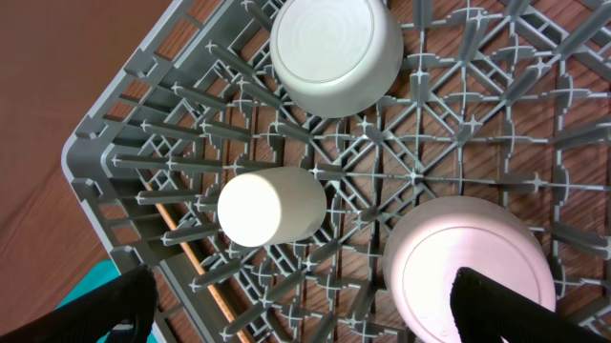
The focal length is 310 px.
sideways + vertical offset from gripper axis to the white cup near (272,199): 0.9 in to the left and 1.8 in down.
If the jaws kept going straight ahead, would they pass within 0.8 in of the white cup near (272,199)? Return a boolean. false
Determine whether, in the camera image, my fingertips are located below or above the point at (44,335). Above.
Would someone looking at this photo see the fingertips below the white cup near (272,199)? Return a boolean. True.
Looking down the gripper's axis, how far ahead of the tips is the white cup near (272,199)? About 5.1 in.
